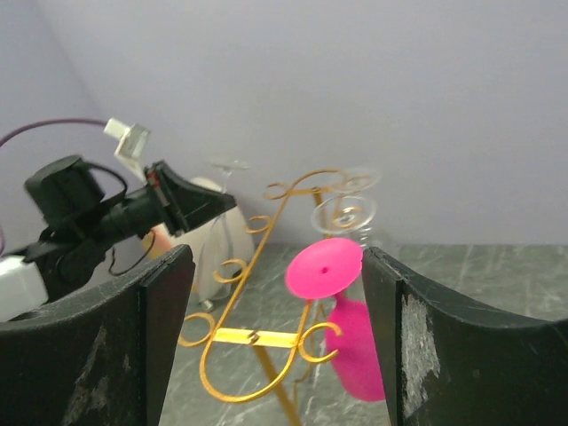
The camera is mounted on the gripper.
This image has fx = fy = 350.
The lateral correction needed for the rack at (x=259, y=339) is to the left.
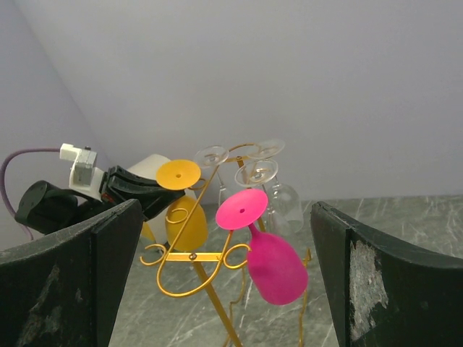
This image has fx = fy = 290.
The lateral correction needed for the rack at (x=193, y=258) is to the left.
